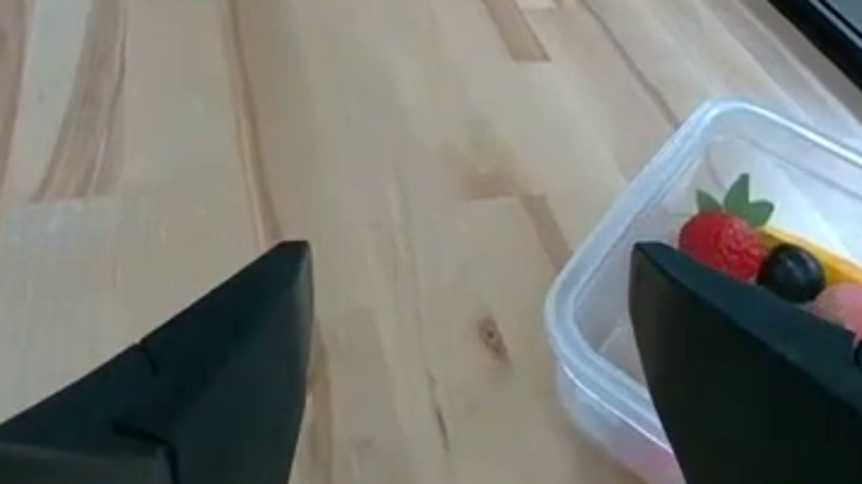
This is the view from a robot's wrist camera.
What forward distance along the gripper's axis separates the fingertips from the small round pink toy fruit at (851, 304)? 15.2 cm
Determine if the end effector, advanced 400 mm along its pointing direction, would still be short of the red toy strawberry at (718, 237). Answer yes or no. No
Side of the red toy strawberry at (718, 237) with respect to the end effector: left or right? Right
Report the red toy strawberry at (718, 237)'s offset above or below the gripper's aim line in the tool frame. 8.6 cm down
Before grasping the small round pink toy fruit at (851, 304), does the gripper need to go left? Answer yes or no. No
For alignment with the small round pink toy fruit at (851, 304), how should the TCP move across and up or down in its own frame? 14.9 cm to the right, 10.3 cm down
